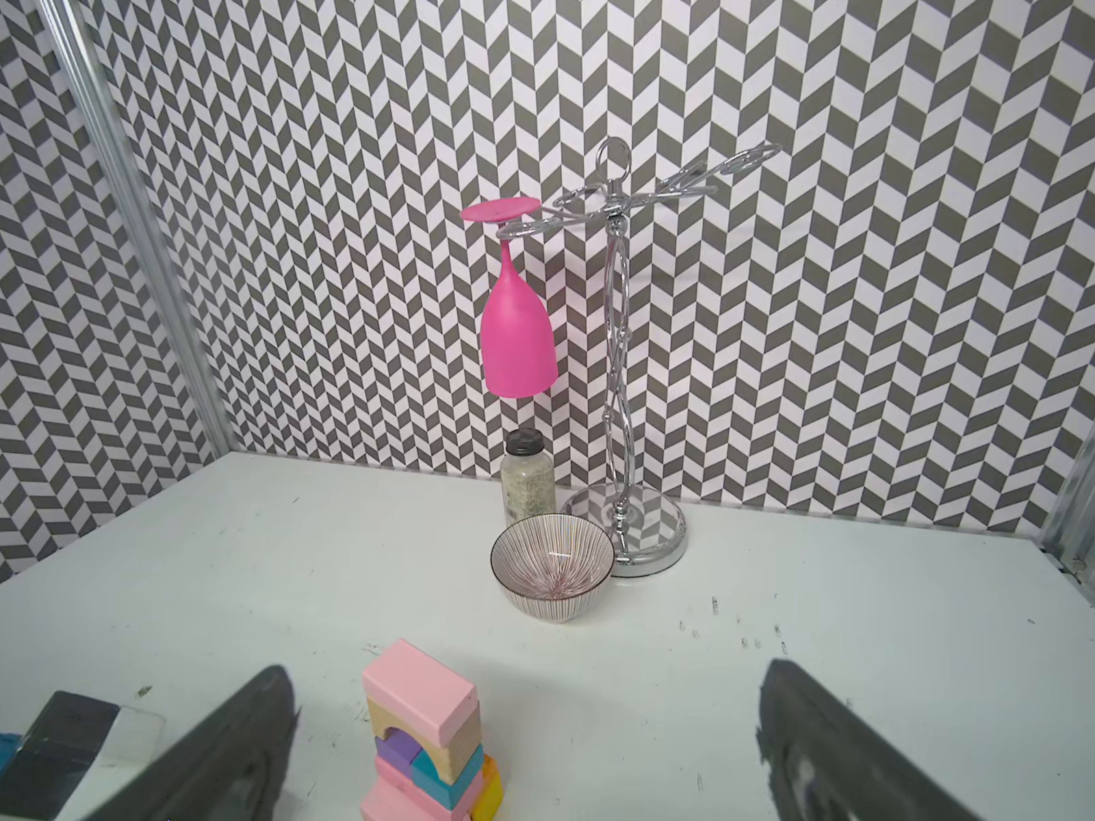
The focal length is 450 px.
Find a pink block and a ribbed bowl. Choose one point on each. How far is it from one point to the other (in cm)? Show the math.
Pink block: pixel (430, 696), depth ≈ 24.2 cm
Ribbed bowl: pixel (554, 554), depth ≈ 46.1 cm
Difference across the image ≈ 8.4 cm
Depth difference = 46.1 - 24.2 = 21.9 cm
Total distance = √(difference across the image² + depth difference²) = √(8.4² + 21.9²) = 23.5 cm
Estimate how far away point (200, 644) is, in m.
0.452
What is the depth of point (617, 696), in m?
0.357
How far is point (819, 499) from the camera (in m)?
0.561
